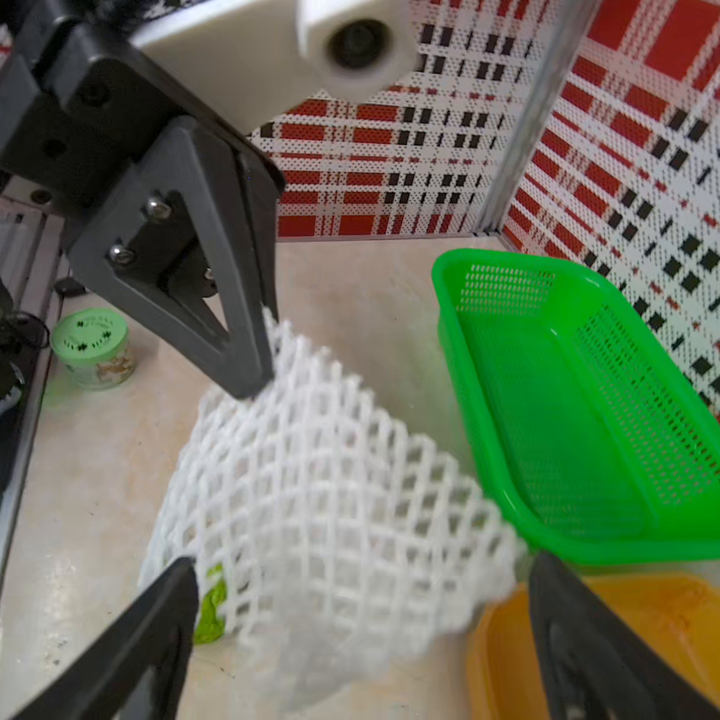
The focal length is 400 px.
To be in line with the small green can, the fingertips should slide 27.4 cm to the left.
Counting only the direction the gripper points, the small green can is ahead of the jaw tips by 30.9 cm.
